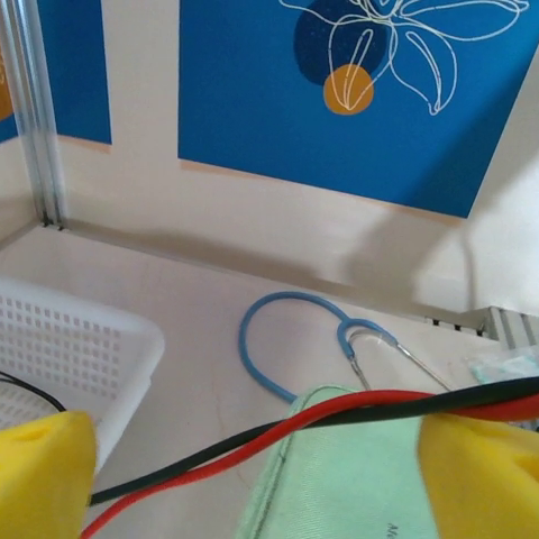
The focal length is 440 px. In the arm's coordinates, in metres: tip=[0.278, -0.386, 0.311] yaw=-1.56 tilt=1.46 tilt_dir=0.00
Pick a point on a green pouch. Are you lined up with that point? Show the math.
Green pouch: pixel (346, 482)
Where the gripper would land if lowered straight down: below the picture
Offset right in the picture ≈ 0.080 m
Offset up in the picture ≈ 0.118 m
Picture right, in the arm's axes = (cos(yaw), sin(yaw)) = (cos(-1.56), sin(-1.56)) = (0.011, -1.000)
Picture up, in the arm's axes = (-sin(yaw), cos(yaw)) = (1.000, 0.011)
Move = offset right × picture right + offset up × picture up = 0.080 × (0.011, -1.000) + 0.118 × (1.000, 0.011) = (0.119, -0.079) m
Goal = tip + move = (0.278, -0.386) + (0.119, -0.079) = (0.397, -0.465) m
Distance to move = √(0.119² + (-0.079)²) = 0.143 m
Lined up (within 0.02 m)? 0.143 ≥ 0.02, so no
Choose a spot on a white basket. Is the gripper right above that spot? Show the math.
White basket: pixel (92, 354)
Where the gripper would land if lowered straight down: below the picture
Offset right in the picture ≈ -0.133 m
Offset up in the picture ≈ 0.245 m
Picture right, in the arm's axes = (cos(yaw), sin(yaw)) = (cos(-1.56), sin(-1.56)) = (0.011, -1.000)
Picture up, in the arm's axes = (-sin(yaw), cos(yaw)) = (1.000, 0.011)
Move = offset right × picture right + offset up × picture up = -0.133 × (0.011, -1.000) + 0.245 × (1.000, 0.011) = (0.244, 0.136) m
Goal = tip + move = (0.278, -0.386) + (0.244, 0.136) = (0.522, -0.250) m
Distance to move = √(0.244² + 0.136²) = 0.279 m
Lined up (within 0.02 m)? 0.279 ≥ 0.02, so no
